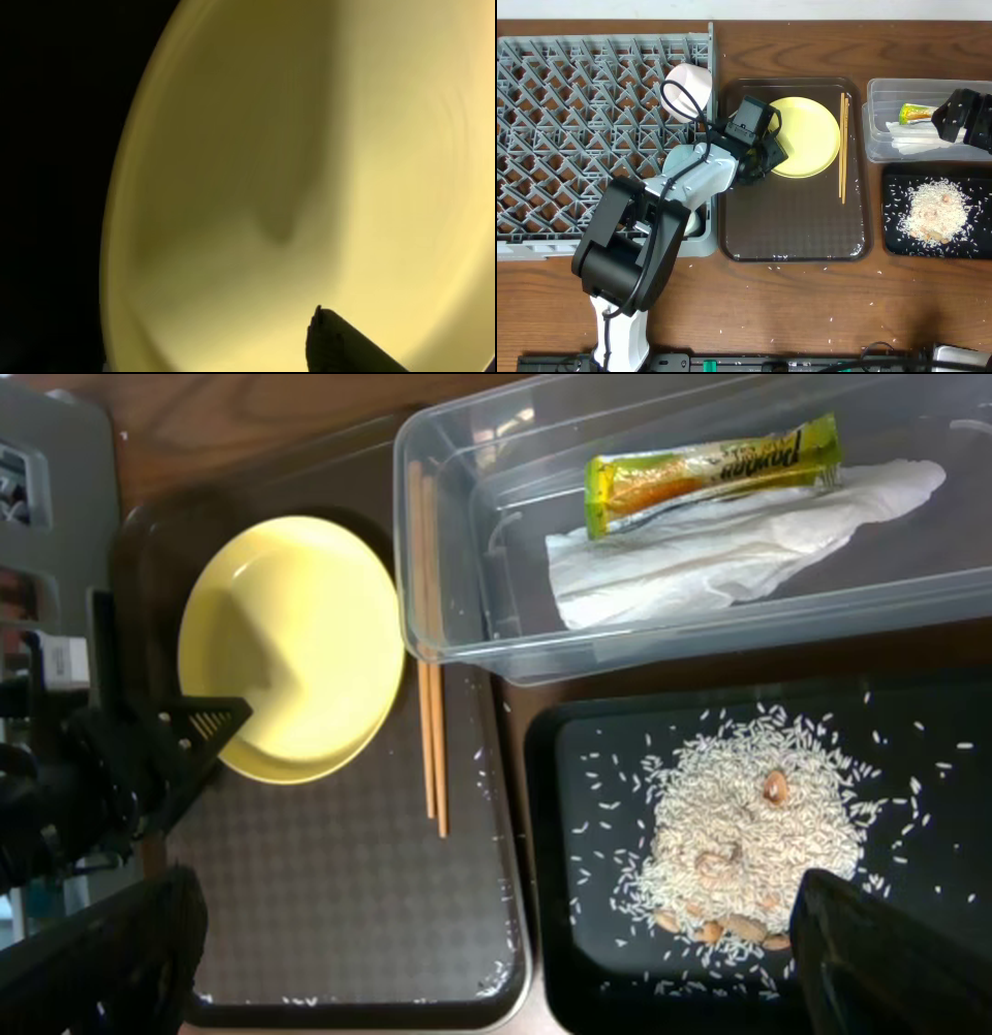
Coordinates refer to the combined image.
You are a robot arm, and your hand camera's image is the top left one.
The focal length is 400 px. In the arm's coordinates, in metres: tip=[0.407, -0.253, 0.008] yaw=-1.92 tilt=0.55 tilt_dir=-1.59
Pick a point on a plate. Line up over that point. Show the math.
Plate: pixel (357, 153)
Where the gripper would land: (177, 314)
Offset right in the image: about 0.057 m
Offset up in the image: about 0.037 m
Image right, in the arm's axes = (cos(yaw), sin(yaw)) = (cos(-1.92), sin(-1.92)) = (-0.342, -0.940)
Image up, in the arm's axes = (-sin(yaw), cos(yaw)) = (0.940, -0.342)
Move = offset right * image right + offset up * image up = 0.057 * (-0.342, -0.940) + 0.037 * (0.940, -0.342) = (0.015, -0.066) m
Target = tip + move = (0.407, -0.253) + (0.015, -0.066) = (0.422, -0.319) m
Distance to move = sqrt(0.015^2 + (-0.066)^2) = 0.068 m
Lined up before the move (within 0.02 m)? 0.068 >= 0.02, so no
